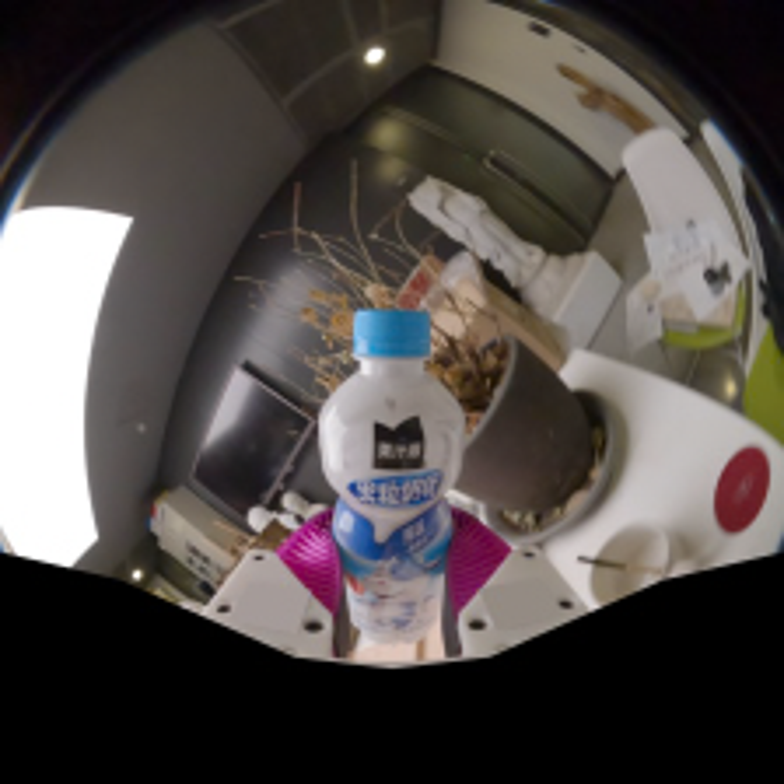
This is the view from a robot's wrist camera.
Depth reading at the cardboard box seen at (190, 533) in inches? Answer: About 109.1 inches.
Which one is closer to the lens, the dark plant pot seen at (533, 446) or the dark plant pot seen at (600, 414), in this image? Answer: The dark plant pot seen at (533, 446).
